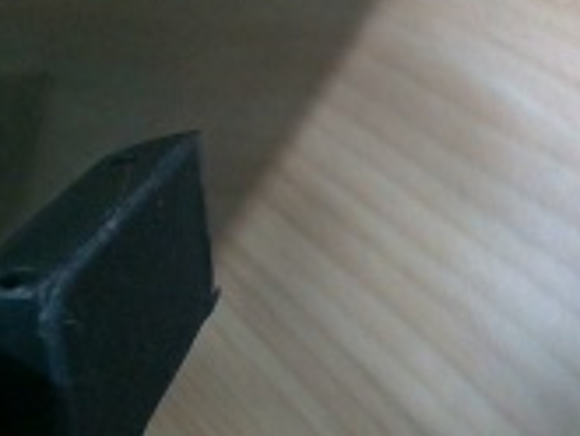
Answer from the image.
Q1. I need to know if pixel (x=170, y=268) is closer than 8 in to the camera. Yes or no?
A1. Yes

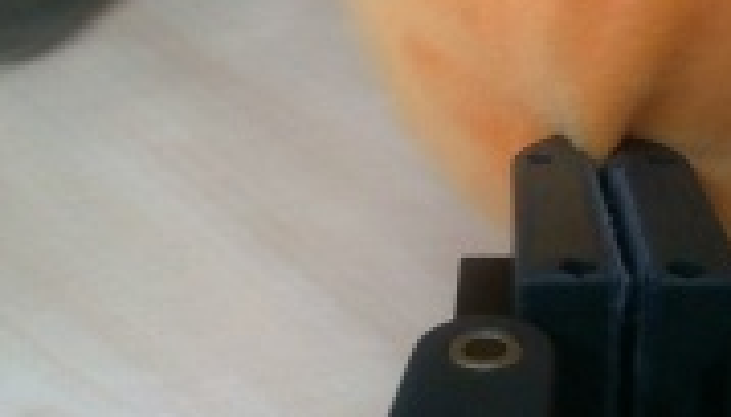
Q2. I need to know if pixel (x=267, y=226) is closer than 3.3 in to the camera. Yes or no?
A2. No

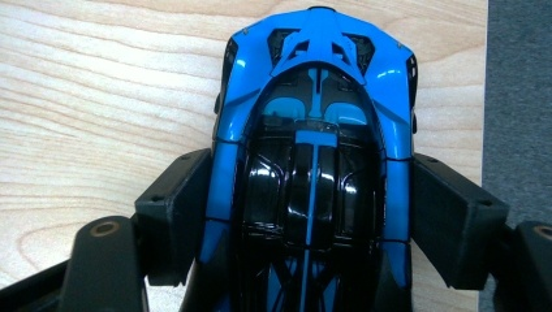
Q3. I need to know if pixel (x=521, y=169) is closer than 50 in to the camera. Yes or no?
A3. Yes

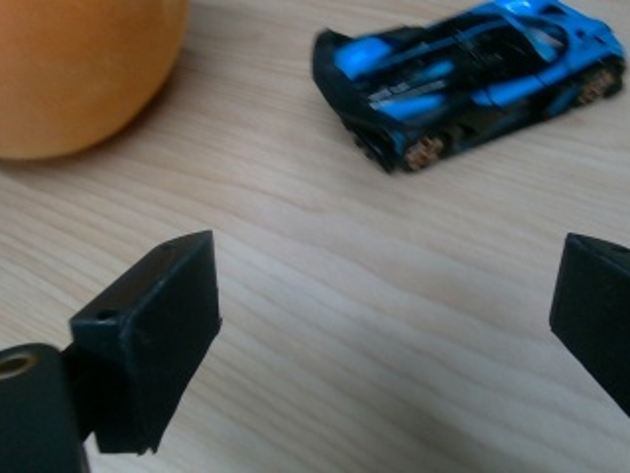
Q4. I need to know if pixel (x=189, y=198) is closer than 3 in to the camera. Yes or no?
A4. No

